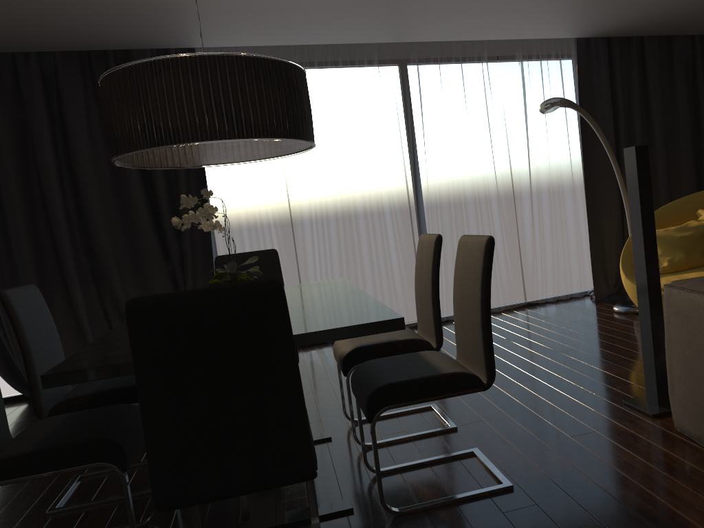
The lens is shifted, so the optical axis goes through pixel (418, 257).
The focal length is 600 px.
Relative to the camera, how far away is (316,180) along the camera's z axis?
533 centimetres

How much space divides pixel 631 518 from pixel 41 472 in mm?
1898

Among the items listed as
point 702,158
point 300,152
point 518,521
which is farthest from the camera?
point 702,158

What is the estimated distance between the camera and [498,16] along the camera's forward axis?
15.3 feet

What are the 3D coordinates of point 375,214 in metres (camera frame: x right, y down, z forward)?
(-0.40, -0.39, 5.53)

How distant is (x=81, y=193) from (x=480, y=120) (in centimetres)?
350

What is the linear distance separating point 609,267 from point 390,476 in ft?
13.2

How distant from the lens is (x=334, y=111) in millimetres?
5369

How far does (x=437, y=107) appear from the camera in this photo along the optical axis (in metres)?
5.67

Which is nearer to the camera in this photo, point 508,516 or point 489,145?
point 508,516

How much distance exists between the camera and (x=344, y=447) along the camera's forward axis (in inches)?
115

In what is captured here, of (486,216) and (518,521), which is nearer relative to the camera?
(518,521)

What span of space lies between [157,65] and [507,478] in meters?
1.99

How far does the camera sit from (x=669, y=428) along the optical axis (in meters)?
2.69

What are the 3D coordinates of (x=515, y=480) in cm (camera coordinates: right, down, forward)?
(38, 87, 237)

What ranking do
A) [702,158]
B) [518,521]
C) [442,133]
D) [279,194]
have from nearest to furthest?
[518,521] → [279,194] → [442,133] → [702,158]

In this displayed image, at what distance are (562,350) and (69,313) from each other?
11.9 feet

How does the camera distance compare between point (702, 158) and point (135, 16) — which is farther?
point (702, 158)

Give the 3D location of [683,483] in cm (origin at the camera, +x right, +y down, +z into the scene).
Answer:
(95, 82, 218)

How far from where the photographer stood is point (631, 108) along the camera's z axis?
6.01 metres

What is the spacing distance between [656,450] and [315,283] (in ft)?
6.12

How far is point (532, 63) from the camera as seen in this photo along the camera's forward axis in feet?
19.8

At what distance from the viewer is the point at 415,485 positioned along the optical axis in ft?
7.95
